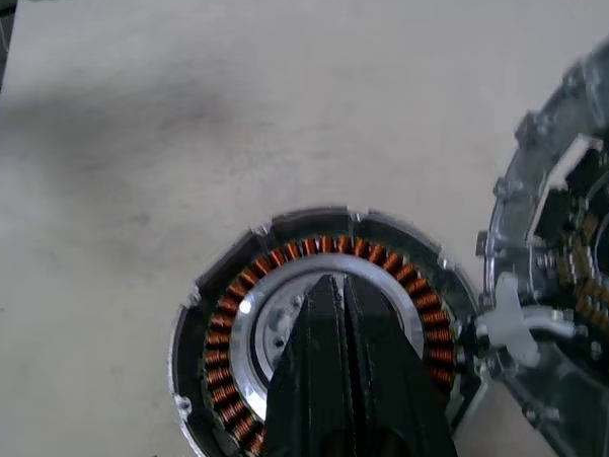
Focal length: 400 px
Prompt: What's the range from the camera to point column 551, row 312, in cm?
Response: The camera is 9.3 centimetres from point column 551, row 312.

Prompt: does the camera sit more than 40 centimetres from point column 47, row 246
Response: No

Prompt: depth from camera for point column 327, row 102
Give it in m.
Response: It's 0.227 metres away.

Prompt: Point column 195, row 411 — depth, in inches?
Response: Roughly 3.9 inches.

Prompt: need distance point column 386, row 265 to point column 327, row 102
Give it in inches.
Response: Around 5.6 inches.

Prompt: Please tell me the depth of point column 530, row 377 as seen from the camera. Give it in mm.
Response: Depth: 94 millimetres.

